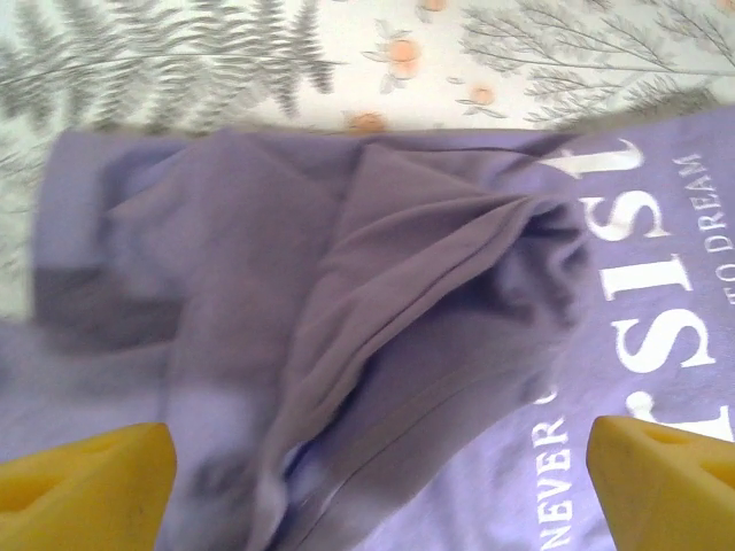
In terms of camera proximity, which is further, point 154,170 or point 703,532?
point 154,170

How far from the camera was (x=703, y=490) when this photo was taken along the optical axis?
2.48 inches

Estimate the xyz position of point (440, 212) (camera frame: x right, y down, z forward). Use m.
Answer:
(0.023, -0.021, 0.147)

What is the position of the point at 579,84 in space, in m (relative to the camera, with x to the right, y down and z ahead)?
(0.100, -0.093, 0.214)

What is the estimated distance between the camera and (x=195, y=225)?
0.171 m

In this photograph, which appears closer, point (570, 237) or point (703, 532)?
point (703, 532)

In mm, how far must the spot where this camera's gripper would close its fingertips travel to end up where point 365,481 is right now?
39

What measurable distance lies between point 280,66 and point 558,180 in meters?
0.131

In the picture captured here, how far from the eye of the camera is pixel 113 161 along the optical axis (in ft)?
0.565

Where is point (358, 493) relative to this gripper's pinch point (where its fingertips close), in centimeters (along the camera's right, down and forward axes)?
(-0.5, 2.7, 3.2)

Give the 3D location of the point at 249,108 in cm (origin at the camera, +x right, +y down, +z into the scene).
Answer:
(-5.4, -7.4, 19.6)

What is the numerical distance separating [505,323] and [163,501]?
0.098 metres

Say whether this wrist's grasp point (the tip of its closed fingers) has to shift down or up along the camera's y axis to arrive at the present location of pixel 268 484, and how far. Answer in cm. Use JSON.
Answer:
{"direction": "down", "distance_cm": 2.7}

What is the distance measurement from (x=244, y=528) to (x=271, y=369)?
54 millimetres

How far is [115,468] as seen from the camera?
76 mm

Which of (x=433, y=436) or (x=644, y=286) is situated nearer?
(x=433, y=436)

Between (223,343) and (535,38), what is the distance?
20.0 centimetres

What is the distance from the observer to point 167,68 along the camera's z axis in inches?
7.68

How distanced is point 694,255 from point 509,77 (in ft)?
0.367

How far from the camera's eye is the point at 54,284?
0.551ft

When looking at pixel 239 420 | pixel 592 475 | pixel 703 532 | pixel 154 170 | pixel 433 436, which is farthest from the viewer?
pixel 154 170

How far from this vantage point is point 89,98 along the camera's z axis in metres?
0.190

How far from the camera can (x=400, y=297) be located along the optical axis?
0.399 ft

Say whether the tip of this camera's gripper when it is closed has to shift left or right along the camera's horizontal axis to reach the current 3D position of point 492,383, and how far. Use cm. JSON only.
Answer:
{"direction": "right", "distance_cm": 3.3}

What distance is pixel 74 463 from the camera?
0.074m

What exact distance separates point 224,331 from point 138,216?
0.189 feet

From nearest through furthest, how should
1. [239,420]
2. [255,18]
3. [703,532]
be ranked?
[703,532] → [239,420] → [255,18]
